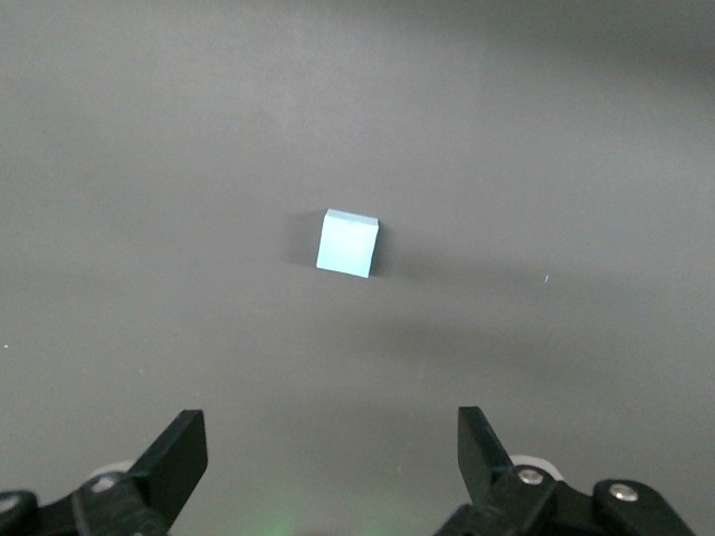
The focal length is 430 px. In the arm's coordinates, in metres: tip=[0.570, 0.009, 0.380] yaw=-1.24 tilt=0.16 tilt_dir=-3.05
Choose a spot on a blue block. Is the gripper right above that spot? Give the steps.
Blue block: pixel (349, 237)
Spot straight below the gripper: (362, 259)
Gap right in the image ~ -0.014 m
Gap up in the image ~ 0.025 m
Image right, in the arm's axes = (cos(yaw), sin(yaw)) = (cos(-1.24), sin(-1.24)) = (0.325, -0.946)
Image up, in the arm's axes = (-sin(yaw), cos(yaw)) = (0.946, 0.325)
Move = gap right * image right + gap up * image up = -0.014 * (0.325, -0.946) + 0.025 * (0.946, 0.325) = (0.019, 0.021) m
Goal = tip + move = (0.570, 0.009) + (0.019, 0.021) = (0.589, 0.030) m
Distance to move = sqrt(0.019**2 + 0.021**2) = 0.028 m
Lined up (within 0.02 m)? 0.028 >= 0.02, so no
